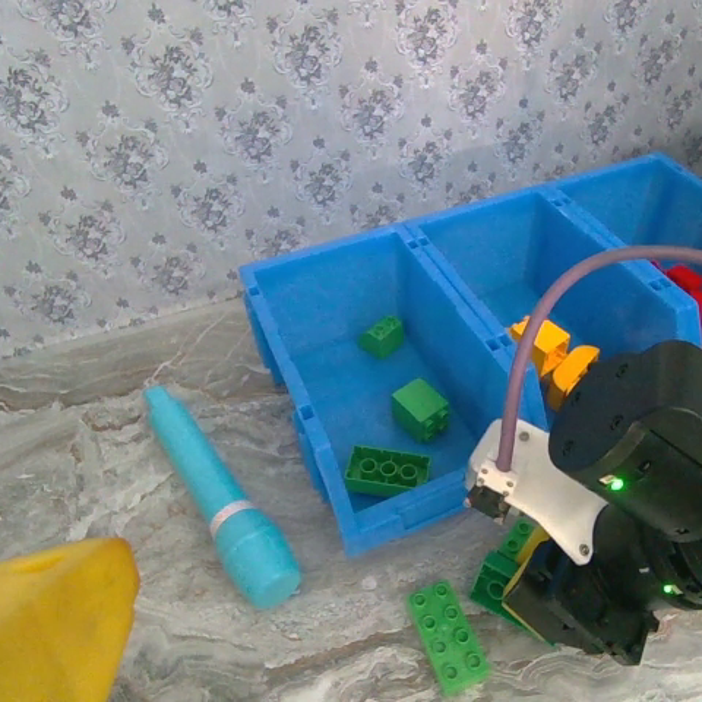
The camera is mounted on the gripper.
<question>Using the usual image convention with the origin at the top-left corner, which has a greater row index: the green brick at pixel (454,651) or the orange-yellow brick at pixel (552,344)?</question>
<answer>The green brick.</answer>
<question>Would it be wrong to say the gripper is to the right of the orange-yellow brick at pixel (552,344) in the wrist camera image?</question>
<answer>Yes.</answer>
